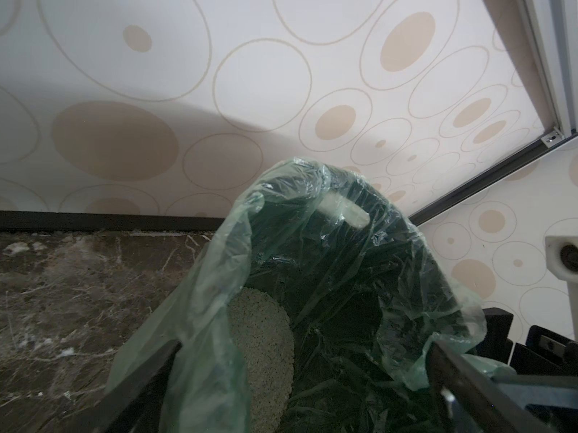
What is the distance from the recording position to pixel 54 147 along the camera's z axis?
0.244 meters

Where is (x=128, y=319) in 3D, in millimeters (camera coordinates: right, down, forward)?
(-174, 105, 277)

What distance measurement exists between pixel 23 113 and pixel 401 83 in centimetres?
37.7

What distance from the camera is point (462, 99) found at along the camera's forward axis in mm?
350

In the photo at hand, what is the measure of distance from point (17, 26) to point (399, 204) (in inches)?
27.35

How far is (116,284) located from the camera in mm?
286

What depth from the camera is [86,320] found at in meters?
0.259

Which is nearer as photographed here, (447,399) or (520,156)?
(447,399)

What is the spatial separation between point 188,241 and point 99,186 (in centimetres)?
11.6

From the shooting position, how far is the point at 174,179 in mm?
328

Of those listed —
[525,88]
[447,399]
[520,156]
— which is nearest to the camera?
[447,399]

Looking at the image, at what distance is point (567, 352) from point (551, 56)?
314mm

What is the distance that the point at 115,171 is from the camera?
0.288 meters

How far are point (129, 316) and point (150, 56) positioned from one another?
0.244 metres

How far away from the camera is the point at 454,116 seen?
383 millimetres

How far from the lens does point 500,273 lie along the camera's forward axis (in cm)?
59.8

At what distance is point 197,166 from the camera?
31.9cm

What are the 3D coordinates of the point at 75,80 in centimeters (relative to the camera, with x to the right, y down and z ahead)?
(-16.7, -10.1, 20.2)

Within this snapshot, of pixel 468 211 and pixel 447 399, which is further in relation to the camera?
pixel 468 211

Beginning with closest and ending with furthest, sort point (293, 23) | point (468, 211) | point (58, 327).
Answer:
point (293, 23), point (58, 327), point (468, 211)

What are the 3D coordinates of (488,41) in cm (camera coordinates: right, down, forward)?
(23.9, -19.6, 27.3)

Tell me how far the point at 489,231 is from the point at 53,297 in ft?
2.810

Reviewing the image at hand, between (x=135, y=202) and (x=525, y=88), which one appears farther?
(x=525, y=88)
